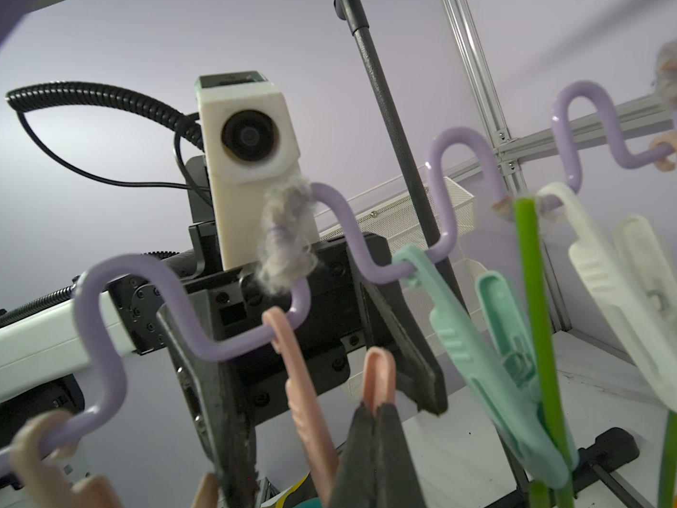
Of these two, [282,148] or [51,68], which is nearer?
[282,148]

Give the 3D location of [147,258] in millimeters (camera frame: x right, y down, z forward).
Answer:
(-48, 1, 88)

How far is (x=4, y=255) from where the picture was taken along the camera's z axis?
63.8cm

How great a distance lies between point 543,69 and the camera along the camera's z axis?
0.477 m

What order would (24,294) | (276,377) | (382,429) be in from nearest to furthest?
(382,429) < (276,377) < (24,294)

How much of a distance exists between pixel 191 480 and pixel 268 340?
30.41 inches

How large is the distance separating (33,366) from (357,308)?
0.310 metres

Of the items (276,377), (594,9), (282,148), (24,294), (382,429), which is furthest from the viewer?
(24,294)

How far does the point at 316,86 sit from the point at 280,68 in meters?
0.073

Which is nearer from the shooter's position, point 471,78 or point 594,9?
point 594,9

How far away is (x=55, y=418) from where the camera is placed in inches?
3.22

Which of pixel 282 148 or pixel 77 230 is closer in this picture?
pixel 282 148

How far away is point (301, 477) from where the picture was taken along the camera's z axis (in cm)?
73.2

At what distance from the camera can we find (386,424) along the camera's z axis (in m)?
0.084

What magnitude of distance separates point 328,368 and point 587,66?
20.35 inches

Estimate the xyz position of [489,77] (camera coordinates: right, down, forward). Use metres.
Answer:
(0.306, -0.332, 0.606)

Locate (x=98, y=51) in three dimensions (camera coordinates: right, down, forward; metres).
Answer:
(-0.417, -0.334, 0.602)

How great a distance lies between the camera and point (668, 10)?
292mm

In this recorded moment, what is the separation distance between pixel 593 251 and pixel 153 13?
2.504 ft

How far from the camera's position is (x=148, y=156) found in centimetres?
62.8

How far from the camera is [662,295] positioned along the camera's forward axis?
0.091 metres

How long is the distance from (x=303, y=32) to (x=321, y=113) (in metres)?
0.144

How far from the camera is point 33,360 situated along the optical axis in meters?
0.311
